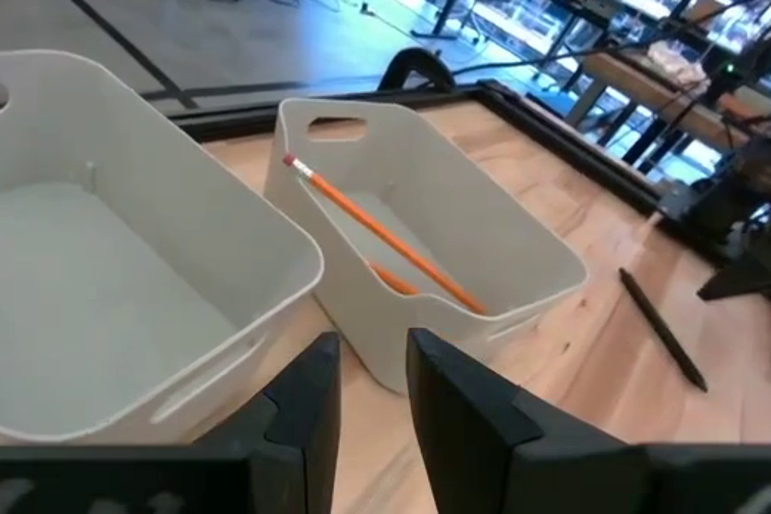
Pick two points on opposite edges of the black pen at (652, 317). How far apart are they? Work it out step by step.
Real size ≈ 14.0 cm
Edge pixels: (619, 269), (703, 390)
Size in pixels = √((703 - 619)² + (390 - 269)²) = 147 px
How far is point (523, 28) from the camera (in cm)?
368.9
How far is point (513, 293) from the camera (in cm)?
33.7
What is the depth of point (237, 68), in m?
2.428
